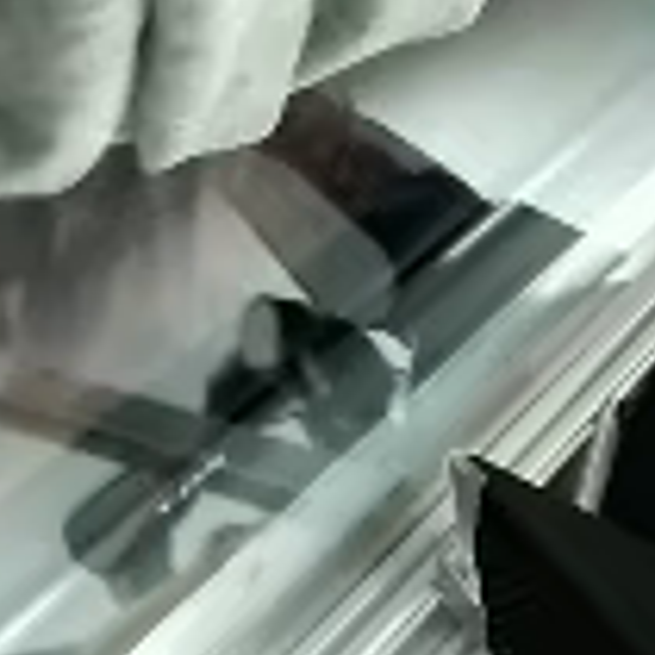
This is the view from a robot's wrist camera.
Operator: Say the depth of the spot at x=502, y=127.
1. 0.490 m
2. 1.477 m
3. 2.564 m
4. 0.850 m
Robot: 1
Operator: Distance of the spot at x=408, y=651 from the lens?
1. 1.203 m
2. 0.620 m
Robot: 2
Operator: Does the spot at x=59, y=421 appear closer to the camera than the spot at x=489, y=121 in this picture?
1. No
2. Yes
Robot: 2
Operator: How far from the camera would you say the spot at x=389, y=377 is?
1. 0.487 m
2. 0.788 m
Robot: 1
